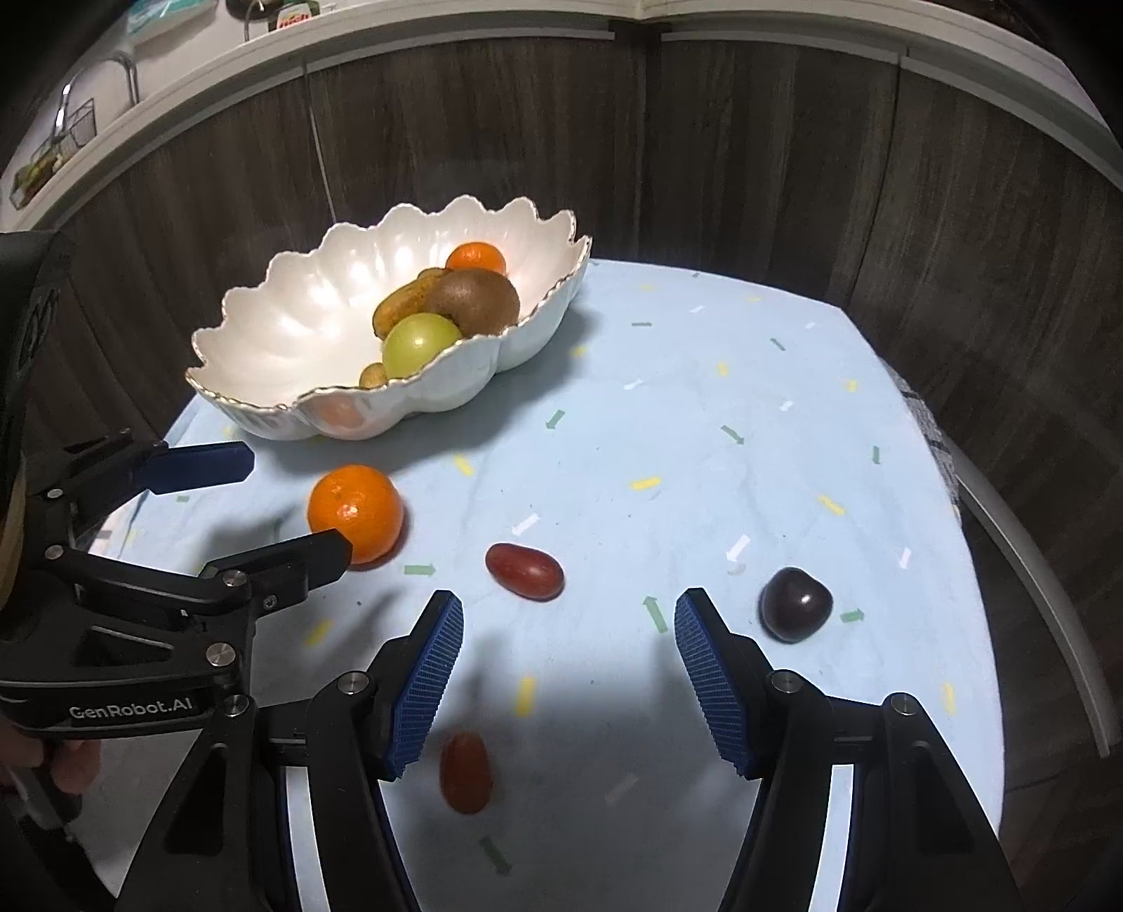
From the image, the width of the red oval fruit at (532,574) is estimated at 19 millimetres.
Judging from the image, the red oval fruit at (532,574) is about 33 millimetres long.
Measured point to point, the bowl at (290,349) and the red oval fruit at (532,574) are 274 millimetres apart.
